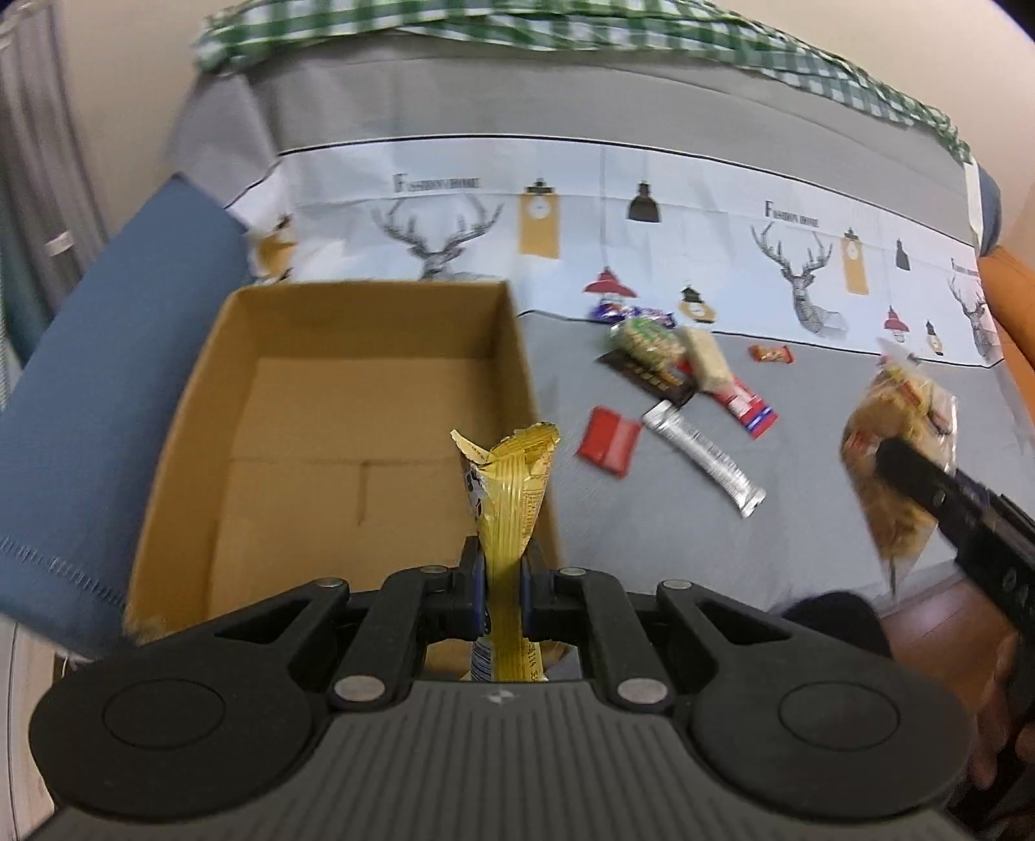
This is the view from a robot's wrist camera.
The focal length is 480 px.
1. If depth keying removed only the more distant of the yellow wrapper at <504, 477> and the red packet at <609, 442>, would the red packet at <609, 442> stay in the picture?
no
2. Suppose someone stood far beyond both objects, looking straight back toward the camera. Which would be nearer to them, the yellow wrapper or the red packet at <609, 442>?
the red packet
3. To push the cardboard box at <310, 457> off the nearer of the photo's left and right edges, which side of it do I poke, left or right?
right
